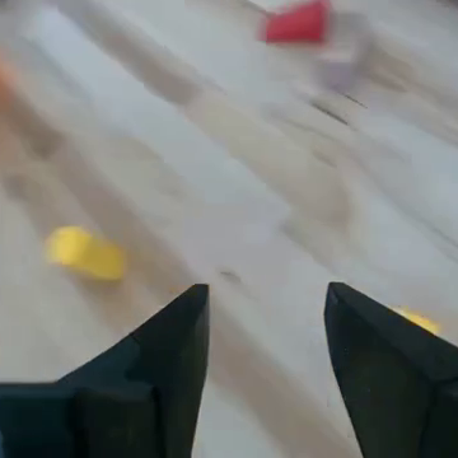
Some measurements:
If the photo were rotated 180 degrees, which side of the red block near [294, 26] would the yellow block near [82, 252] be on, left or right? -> right
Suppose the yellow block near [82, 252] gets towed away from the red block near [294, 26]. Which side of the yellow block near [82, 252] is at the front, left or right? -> left
